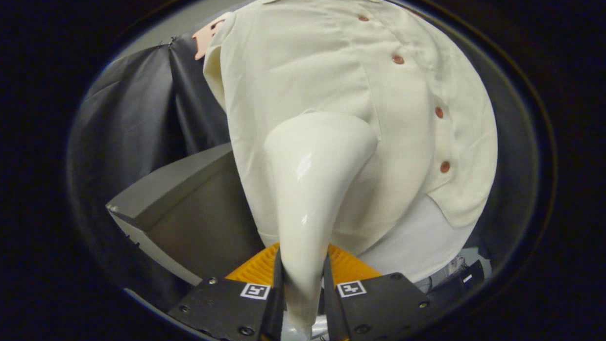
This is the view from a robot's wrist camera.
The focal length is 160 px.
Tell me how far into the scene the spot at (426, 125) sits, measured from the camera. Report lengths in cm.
The spot at (426, 125) sits about 17.4 centimeters away.

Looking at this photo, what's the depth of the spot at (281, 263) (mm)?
I'd estimate 99 millimeters.

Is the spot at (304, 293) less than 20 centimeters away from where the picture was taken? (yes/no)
Yes

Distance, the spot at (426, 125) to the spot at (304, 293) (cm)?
Looks like 27.3 centimeters.

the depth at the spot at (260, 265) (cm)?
The spot at (260, 265) sits about 9.2 centimeters away.

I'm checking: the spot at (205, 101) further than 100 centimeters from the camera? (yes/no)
No

